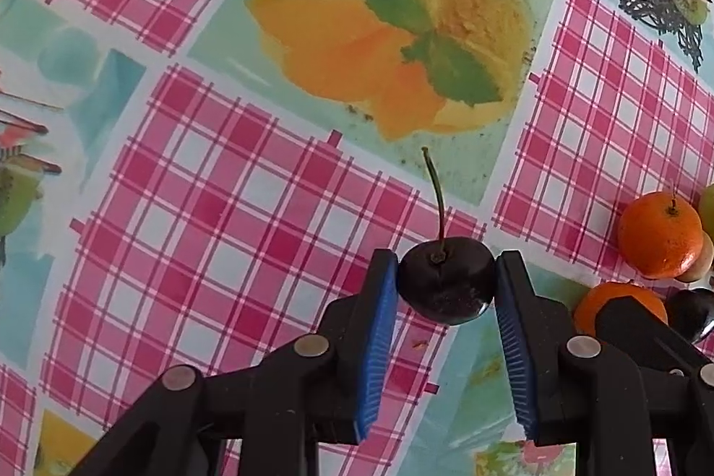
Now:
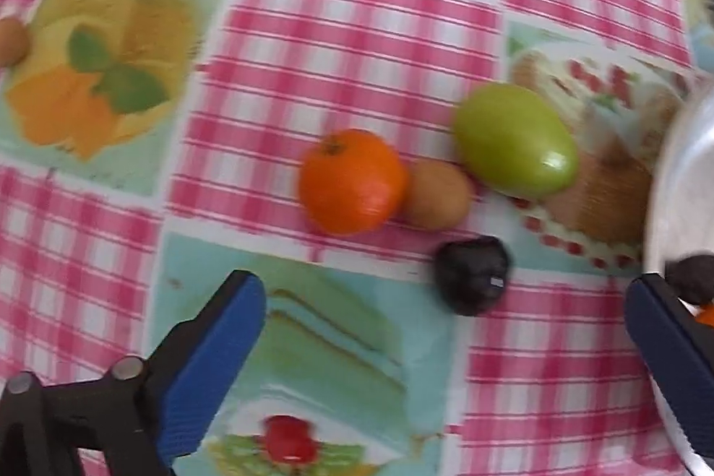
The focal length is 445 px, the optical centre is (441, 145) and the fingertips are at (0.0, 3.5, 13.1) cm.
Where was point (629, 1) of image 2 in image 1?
out of view
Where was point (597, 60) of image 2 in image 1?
out of view
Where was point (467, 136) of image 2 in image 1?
out of view
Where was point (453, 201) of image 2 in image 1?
[705, 263]
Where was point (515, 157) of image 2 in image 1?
out of view
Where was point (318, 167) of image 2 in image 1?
[660, 223]
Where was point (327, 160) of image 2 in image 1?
[667, 219]
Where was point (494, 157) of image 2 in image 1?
out of view
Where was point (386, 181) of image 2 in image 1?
[697, 245]
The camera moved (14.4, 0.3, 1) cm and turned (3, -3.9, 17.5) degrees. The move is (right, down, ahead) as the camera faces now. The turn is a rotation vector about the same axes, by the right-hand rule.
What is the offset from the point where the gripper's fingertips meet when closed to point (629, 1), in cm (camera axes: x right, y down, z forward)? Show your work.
Match in image 1: out of view, so can't triangulate
Estimated depth ≈ 24.0 cm
Right of the camera ≈ 11.2 cm
Down from the camera ≈ -8.6 cm
From the fingertips = (right, down, depth) - fingertips = (11.2, -8.6, 24.0) - (0.0, 3.5, 13.1) = (11.2, -12.1, 10.9) cm
Between the fingers? no
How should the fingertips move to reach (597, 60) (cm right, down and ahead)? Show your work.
Match in image 1: out of view, so can't triangulate
Estimated depth ≈ 21.8 cm
Right of the camera ≈ 8.1 cm
Down from the camera ≈ -4.4 cm
From the fingertips = (right, down, depth) - fingertips = (8.1, -4.4, 21.8) - (0.0, 3.5, 13.1) = (8.1, -7.9, 8.7) cm
Between the fingers? no
